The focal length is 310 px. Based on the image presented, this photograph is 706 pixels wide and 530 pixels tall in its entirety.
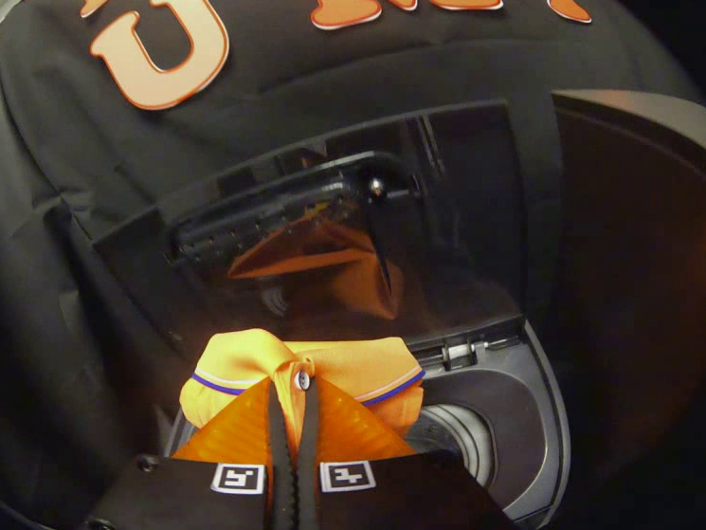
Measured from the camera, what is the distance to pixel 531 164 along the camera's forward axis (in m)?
0.530

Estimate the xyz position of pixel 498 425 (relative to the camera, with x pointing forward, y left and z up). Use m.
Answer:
(0.225, -0.142, -0.164)

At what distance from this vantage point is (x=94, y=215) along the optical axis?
0.531m

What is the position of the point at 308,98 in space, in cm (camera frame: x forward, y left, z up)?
(46.9, 6.5, 33.5)

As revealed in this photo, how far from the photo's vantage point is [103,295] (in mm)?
579

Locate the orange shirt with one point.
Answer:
(298, 372)

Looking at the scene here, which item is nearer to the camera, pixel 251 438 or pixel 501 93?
pixel 251 438

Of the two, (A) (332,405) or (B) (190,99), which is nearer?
(A) (332,405)

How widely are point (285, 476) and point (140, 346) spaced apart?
81.4cm

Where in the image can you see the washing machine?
[513, 414]

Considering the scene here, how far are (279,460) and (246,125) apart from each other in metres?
0.590

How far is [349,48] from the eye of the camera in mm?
404

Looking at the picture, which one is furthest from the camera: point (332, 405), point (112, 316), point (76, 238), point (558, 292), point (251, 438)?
point (558, 292)

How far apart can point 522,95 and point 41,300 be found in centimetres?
111.5

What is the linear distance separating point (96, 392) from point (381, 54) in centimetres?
101.3

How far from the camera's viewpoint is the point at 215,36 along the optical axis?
0.369 m

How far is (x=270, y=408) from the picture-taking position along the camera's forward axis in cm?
10.5

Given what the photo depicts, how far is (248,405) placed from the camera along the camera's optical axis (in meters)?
0.105

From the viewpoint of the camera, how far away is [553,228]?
0.619 meters
